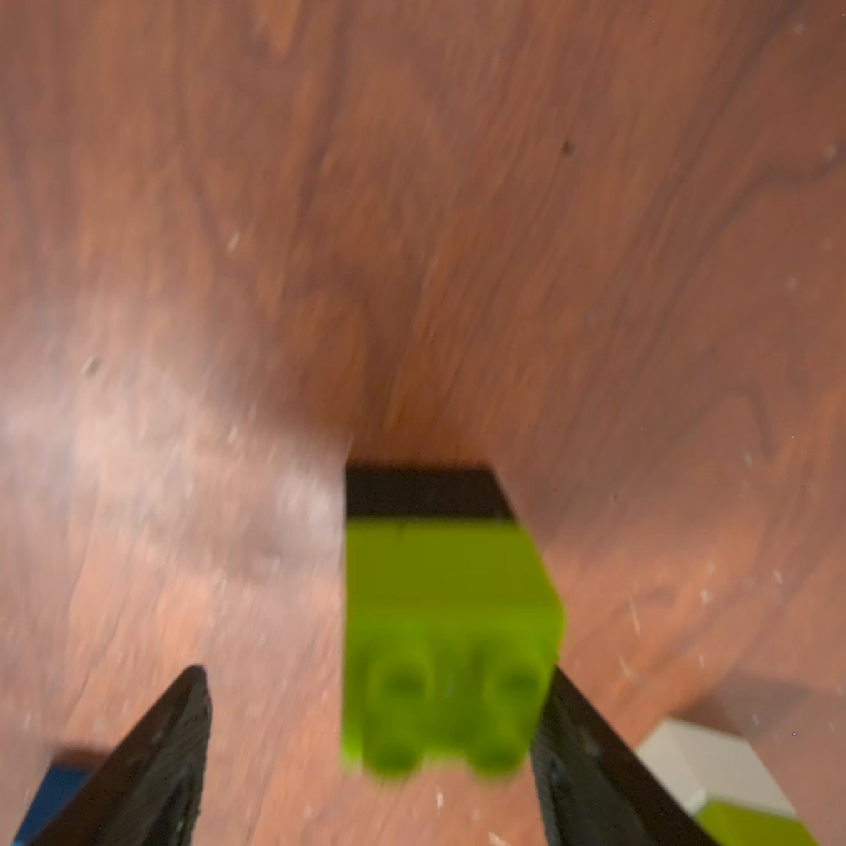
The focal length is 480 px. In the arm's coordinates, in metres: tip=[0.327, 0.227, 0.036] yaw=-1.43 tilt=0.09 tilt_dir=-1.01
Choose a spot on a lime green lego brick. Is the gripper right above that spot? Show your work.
Lime green lego brick: pixel (456, 611)
Spot straight below the gripper: (378, 606)
Gap right in the picture: about 0.008 m
Gap up in the picture: about 0.036 m
Picture right, in the arm's axes = (cos(yaw), sin(yaw)) = (cos(-1.43), sin(-1.43)) = (0.140, -0.990)
Picture up, in the arm's axes = (-sin(yaw), cos(yaw)) = (0.990, 0.140)
Move = gap right * picture right + gap up * picture up = 0.008 * (0.140, -0.990) + 0.036 * (0.990, 0.140) = (0.037, -0.003) m
New position = tip + move = (0.327, 0.227) + (0.037, -0.003) = (0.364, 0.224) m
Distance to move = sqrt(0.037^2 + (-0.003)^2) = 0.037 m
Lined up (within 0.02 m)? 0.037 >= 0.02, so no
